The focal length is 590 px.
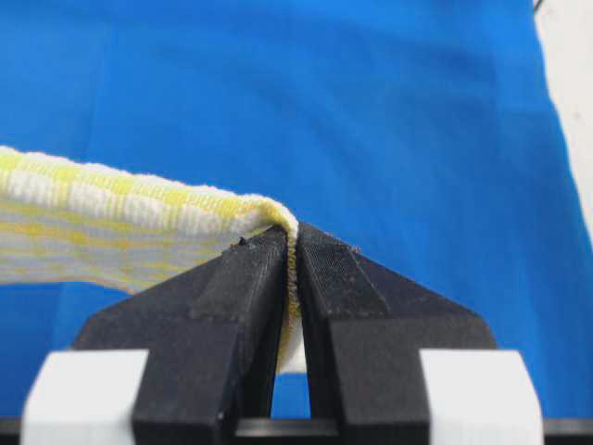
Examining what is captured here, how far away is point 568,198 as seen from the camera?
1.321 feet

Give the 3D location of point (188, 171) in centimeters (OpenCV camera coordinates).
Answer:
(-5.6, -2.7, 33.7)

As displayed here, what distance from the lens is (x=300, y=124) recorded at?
37.0cm

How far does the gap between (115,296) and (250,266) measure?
0.207m

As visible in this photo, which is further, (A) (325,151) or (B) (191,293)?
(A) (325,151)

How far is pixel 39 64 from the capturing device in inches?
13.37

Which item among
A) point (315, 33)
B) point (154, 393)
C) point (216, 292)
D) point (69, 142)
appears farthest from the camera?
point (315, 33)

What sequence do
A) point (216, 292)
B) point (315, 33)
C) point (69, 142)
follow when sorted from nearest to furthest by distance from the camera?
point (216, 292), point (69, 142), point (315, 33)

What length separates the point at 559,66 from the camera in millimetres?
454

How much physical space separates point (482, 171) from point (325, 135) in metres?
0.110

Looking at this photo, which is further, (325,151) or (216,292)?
(325,151)

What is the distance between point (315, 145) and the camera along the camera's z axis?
14.41 inches

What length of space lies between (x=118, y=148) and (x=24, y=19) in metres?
0.101

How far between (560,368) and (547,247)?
0.078 m

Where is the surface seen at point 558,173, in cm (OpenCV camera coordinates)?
(19.0, -3.1, 40.9)

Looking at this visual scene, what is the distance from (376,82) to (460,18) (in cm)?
10.3

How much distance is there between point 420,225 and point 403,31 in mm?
151

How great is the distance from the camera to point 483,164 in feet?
1.296

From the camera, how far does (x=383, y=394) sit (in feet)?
0.218

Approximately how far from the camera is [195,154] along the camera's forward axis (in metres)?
0.343

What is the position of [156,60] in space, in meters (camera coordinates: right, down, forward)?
(-0.080, -0.097, 0.362)

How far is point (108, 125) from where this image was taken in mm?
335
